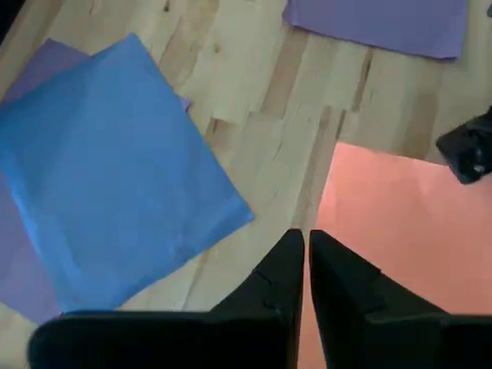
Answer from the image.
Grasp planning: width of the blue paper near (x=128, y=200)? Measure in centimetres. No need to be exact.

roughly 23 cm

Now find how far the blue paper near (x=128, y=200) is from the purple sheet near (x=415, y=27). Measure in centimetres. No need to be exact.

roughly 43 cm

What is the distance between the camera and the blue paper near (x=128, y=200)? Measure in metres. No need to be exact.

Roughly 0.39 m from the viewpoint.

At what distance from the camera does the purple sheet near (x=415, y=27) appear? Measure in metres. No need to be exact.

Around 0.44 m.

